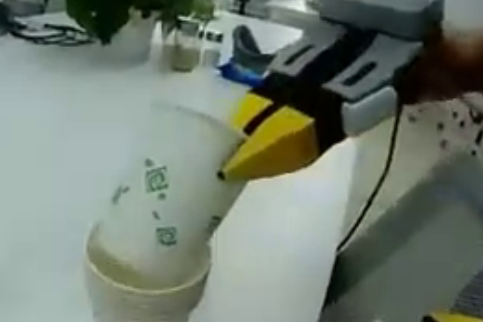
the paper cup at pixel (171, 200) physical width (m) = 0.05
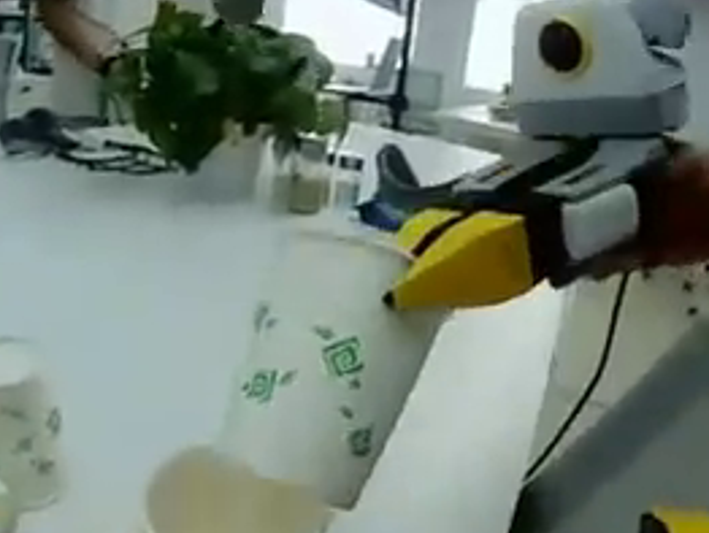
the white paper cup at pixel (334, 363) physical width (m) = 0.06
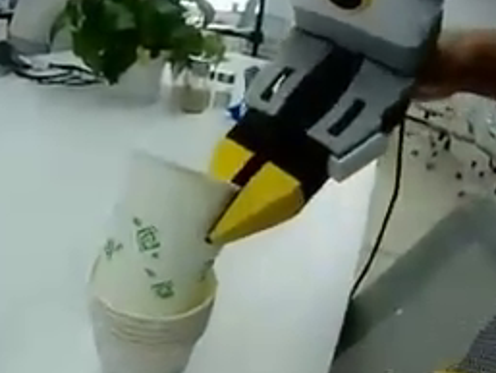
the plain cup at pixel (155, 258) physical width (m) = 0.06
